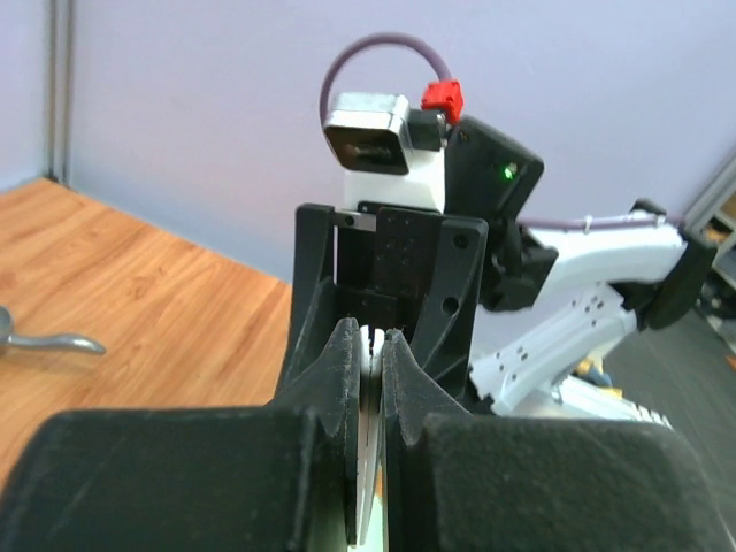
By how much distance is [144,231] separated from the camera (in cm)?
76.4

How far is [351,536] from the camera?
76 millimetres

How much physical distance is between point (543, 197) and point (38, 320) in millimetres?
728

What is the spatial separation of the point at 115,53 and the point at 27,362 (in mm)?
499

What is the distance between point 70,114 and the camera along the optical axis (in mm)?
766

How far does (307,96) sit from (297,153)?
0.094 meters

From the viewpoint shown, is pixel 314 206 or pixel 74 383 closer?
pixel 314 206

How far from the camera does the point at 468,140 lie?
0.985 ft

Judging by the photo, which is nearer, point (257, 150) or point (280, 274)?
point (257, 150)

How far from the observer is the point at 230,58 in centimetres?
68.6

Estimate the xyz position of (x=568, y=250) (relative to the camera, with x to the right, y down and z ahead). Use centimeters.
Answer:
(16.7, -2.6, 38.7)

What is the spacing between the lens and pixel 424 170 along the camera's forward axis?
0.244 metres

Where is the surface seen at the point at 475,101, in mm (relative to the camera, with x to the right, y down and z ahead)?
(148, -264, 661)

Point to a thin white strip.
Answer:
(369,460)

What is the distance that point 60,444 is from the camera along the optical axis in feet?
0.108

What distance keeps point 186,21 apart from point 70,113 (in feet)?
0.917

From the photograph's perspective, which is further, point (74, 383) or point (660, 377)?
point (660, 377)

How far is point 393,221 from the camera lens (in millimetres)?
245
